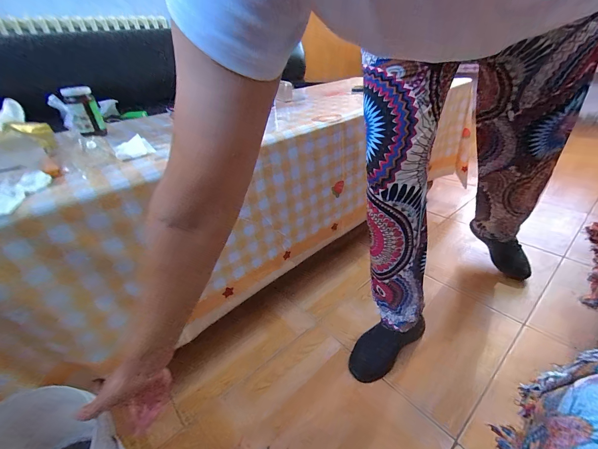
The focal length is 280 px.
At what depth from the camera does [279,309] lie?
0.847 m

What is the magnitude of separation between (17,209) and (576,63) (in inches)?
34.84

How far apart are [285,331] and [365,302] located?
25.0 centimetres

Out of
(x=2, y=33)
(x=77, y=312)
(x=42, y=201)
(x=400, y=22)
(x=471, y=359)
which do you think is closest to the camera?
(x=400, y=22)

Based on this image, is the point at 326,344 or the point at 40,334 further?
the point at 326,344

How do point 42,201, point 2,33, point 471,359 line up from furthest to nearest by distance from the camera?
point 2,33
point 471,359
point 42,201

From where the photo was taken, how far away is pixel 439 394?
24.77 inches

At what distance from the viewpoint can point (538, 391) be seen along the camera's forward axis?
40.8cm

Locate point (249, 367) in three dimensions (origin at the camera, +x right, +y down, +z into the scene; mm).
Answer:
(-125, 361, 717)

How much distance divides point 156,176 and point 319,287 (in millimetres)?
605

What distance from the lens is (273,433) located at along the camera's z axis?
1.940 ft

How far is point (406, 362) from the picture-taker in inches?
27.42

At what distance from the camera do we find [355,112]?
754 mm

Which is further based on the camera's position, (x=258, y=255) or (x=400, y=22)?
(x=258, y=255)

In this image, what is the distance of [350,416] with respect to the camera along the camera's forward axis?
2.025 ft

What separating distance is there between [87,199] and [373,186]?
48.3 centimetres

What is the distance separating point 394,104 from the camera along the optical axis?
0.476m

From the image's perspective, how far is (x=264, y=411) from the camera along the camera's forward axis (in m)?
0.628

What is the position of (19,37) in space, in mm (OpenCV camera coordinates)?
(-1127, -752, 1143)

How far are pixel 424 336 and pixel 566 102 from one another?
0.587 metres

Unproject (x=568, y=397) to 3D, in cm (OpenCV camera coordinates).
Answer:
(30.4, 19.5, 32.0)

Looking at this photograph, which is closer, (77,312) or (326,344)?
(77,312)

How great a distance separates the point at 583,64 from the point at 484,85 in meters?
0.137
